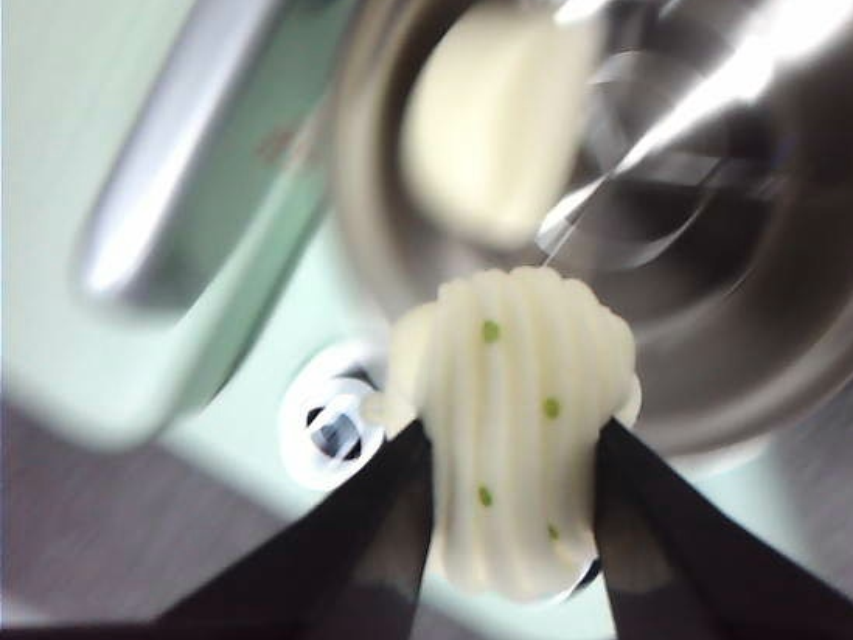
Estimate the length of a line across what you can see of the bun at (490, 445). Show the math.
Real size ~ 5.5 cm
Endpoints: (451, 584), (542, 267)
Apparent size = sqrt((542 - 451)**2 + (584 - 267)**2) = 330 px
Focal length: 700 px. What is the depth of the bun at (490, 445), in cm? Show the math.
Depth = focal length * real size / apparent size = 700 * 5.5 / 330 = 11.7 cm
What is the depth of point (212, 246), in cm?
22.8
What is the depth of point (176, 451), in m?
0.332
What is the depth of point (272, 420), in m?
0.268
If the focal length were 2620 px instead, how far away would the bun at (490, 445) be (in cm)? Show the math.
Depth = focal length * real size / apparent size = 2620 * 5.5 / 330 = 43.7 cm
